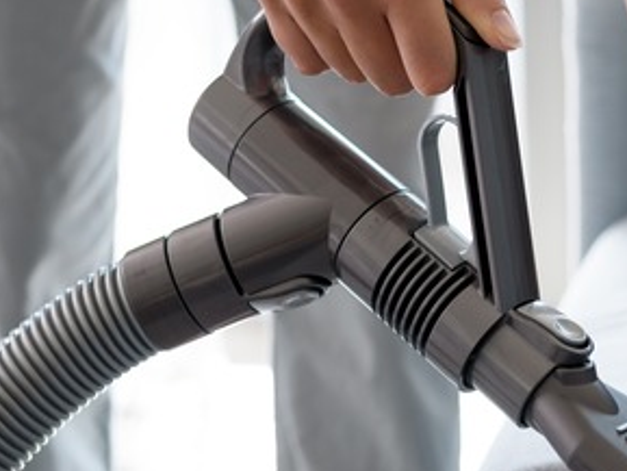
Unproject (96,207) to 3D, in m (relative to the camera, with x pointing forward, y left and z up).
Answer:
(1.33, 0.18, 0.02)

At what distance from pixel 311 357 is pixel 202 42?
1.45 metres

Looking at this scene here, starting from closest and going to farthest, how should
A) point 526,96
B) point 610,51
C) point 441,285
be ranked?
point 441,285 < point 610,51 < point 526,96

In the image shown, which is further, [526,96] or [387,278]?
[526,96]

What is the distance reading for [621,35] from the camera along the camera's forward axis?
168 centimetres

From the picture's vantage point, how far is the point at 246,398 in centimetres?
266

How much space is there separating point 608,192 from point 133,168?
4.07ft

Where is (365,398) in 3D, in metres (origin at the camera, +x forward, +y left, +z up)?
(1.28, -0.04, -0.13)

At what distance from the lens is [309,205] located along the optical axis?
73 centimetres

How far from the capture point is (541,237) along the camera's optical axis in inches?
105

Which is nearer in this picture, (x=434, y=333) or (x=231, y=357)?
(x=434, y=333)

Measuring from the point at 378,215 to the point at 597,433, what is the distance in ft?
0.46

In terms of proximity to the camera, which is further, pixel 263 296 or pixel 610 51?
pixel 610 51

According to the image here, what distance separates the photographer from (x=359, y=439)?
1294 millimetres

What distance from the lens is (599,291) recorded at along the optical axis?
4.31 feet

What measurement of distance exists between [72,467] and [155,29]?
1.46 metres

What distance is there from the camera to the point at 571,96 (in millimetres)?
1836

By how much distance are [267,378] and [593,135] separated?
1172 millimetres

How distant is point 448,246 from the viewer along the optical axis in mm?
695

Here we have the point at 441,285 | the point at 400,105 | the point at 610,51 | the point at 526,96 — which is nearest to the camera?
the point at 441,285

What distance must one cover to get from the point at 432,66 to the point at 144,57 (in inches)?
83.8

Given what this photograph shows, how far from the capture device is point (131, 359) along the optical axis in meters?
0.75

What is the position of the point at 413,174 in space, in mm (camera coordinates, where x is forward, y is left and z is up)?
(1279, -82, 50)
